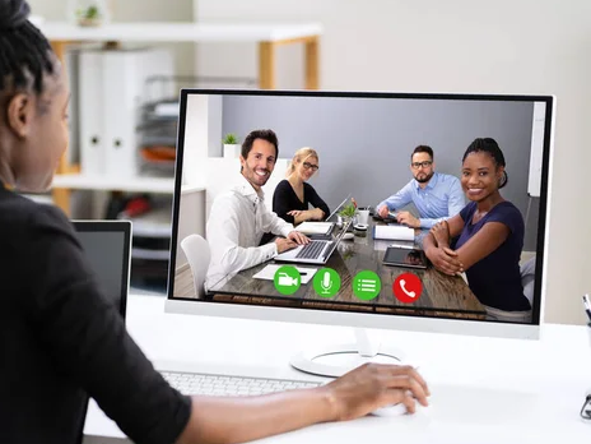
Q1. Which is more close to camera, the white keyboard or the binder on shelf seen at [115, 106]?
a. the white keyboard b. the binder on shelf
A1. a.

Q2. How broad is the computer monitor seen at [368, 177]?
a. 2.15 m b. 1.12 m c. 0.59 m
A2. c.

